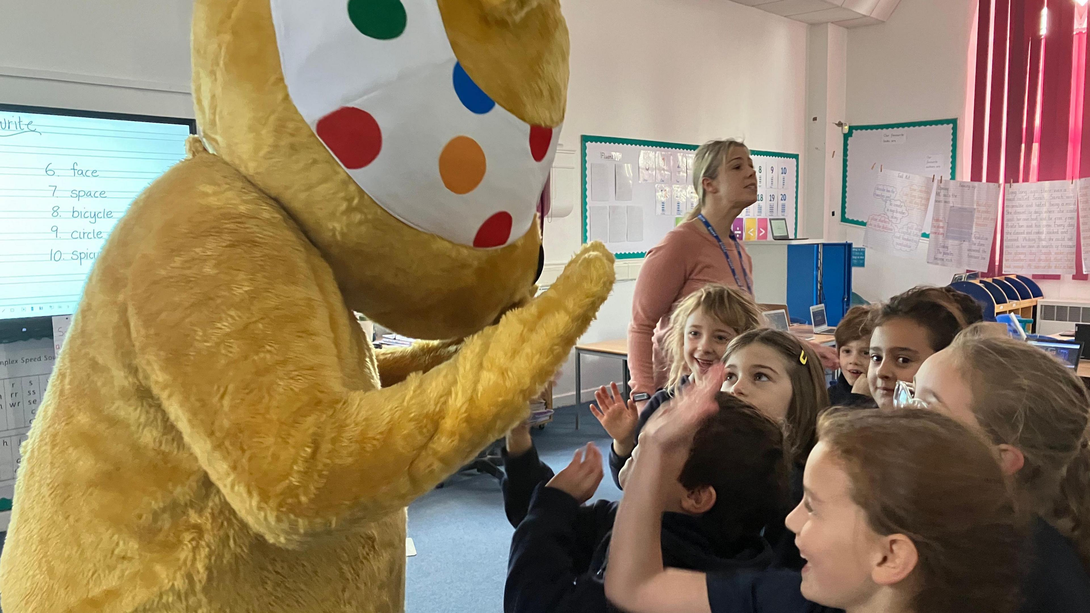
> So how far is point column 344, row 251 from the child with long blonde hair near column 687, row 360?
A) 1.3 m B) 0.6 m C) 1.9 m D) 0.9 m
A
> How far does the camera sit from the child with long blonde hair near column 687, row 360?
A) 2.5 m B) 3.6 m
A
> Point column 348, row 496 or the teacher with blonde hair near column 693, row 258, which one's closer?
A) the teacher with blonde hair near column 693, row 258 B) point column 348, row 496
B
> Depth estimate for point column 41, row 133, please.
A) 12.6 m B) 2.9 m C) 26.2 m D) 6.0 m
B
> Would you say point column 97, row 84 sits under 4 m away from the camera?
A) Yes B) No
A
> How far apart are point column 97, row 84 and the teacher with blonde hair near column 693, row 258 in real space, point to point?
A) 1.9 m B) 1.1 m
A
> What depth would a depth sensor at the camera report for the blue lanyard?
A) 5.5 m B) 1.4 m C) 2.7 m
C
